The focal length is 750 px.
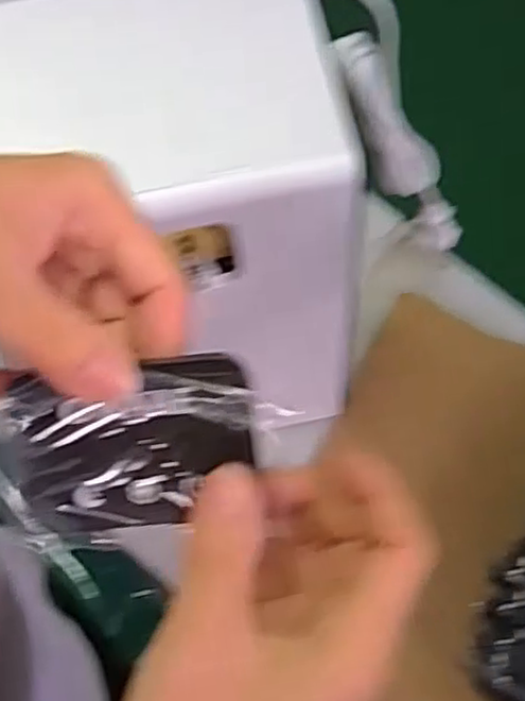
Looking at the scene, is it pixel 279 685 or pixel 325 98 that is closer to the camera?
pixel 279 685

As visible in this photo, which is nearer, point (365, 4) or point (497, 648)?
point (365, 4)

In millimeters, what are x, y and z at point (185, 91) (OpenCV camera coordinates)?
(-45, -150, 448)

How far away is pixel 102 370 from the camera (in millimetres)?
241

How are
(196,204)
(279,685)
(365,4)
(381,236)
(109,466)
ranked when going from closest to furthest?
(279,685), (109,466), (196,204), (365,4), (381,236)

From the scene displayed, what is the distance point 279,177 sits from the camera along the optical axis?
1.110ft

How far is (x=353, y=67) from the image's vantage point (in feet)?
1.46

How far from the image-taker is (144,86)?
0.44 meters

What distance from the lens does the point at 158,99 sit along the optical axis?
45.1cm

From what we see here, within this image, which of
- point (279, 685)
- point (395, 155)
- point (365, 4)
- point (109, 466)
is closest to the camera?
point (279, 685)

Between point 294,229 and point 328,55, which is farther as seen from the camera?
point 328,55

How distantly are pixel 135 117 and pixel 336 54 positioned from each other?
123 millimetres

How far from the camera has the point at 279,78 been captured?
44.5 cm

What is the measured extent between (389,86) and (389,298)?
0.25 m

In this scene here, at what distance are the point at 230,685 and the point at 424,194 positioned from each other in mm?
415

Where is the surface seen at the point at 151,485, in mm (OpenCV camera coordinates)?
(-39, 48, 263)

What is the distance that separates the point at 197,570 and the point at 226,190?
0.17m

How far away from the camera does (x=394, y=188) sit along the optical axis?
1.793 feet

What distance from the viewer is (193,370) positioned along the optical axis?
9.95 inches

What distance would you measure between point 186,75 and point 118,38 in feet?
0.14

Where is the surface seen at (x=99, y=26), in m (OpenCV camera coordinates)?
(-0.086, -0.169, 0.407)

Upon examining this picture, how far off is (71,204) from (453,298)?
482 mm

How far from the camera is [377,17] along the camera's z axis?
430 mm
